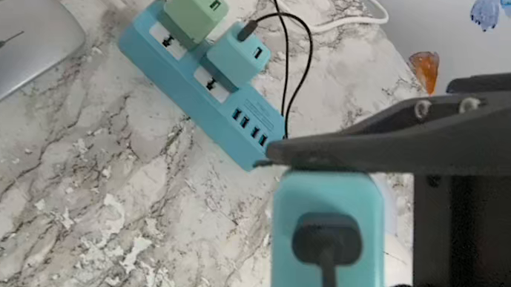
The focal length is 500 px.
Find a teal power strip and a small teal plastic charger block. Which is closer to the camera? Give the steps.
Teal power strip: pixel (234, 116), depth: about 42.9 cm
Small teal plastic charger block: pixel (348, 194), depth: about 11.1 cm
Depths: 11.1 < 42.9
Closer: small teal plastic charger block
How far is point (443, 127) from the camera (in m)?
0.128
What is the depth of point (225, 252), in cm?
39.5
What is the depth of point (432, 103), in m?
0.150
